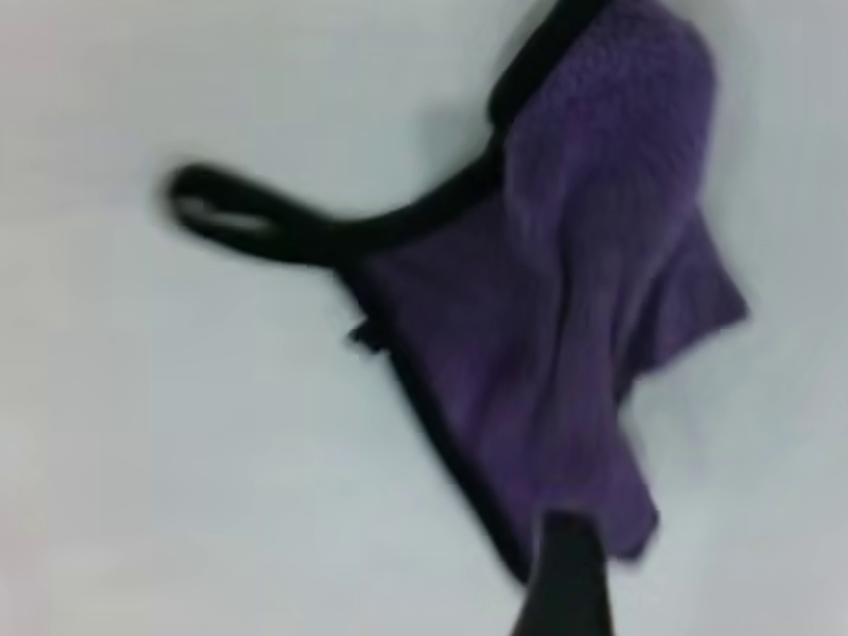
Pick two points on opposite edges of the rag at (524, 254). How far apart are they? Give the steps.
Real span: about 11.2 cm
Endpoints: (398, 374), (713, 75)
Span in the image = sqrt((713 - 398)^2 + (374 - 75)^2) = 434 px
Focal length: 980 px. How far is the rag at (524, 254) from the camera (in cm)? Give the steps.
Depth = focal length * real span / span in the image = 980 * 11.2 / 434 = 25.3 cm
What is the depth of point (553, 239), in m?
0.248
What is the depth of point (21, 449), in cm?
29.7
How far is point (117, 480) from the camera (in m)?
0.301
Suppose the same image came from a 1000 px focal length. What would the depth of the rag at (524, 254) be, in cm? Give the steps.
Depth = focal length * real span / span in the image = 1000 * 11.2 / 434 = 25.8 cm
